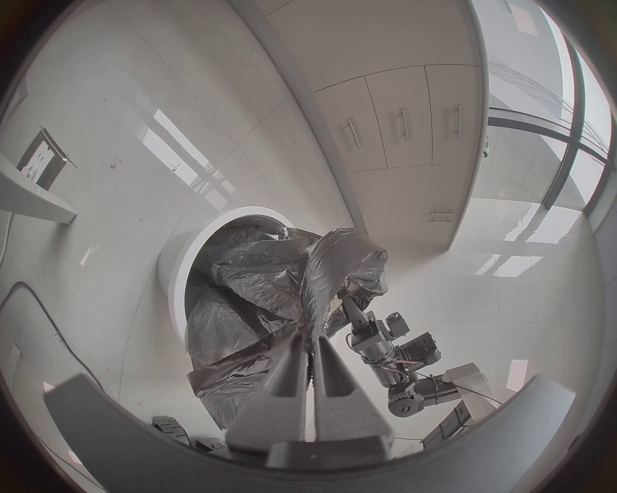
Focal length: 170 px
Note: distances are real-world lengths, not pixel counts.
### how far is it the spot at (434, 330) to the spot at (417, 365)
1.022 m

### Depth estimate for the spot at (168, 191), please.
0.288 m

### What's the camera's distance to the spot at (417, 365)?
0.222 m

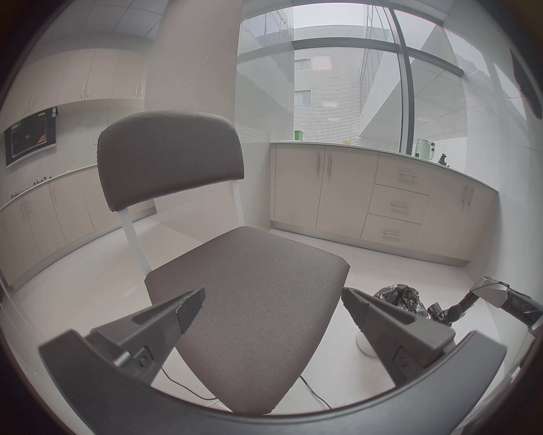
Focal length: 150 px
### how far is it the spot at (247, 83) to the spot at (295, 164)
0.643 m

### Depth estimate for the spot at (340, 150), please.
0.902 m

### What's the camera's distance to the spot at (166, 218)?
1.338 m

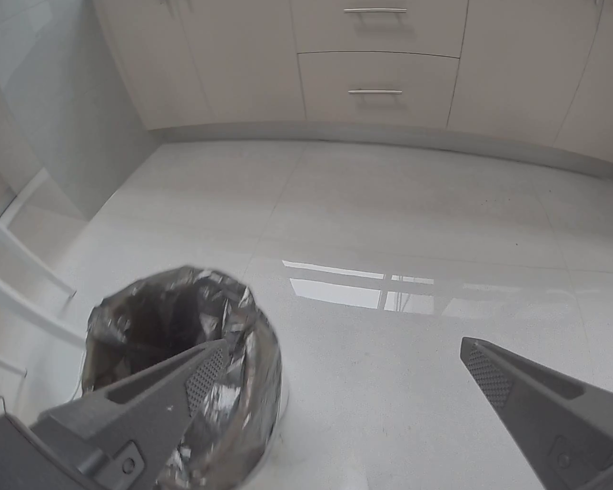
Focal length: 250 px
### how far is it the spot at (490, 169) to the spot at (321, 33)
0.677 m

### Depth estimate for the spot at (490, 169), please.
0.655 m

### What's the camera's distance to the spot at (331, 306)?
0.499 m

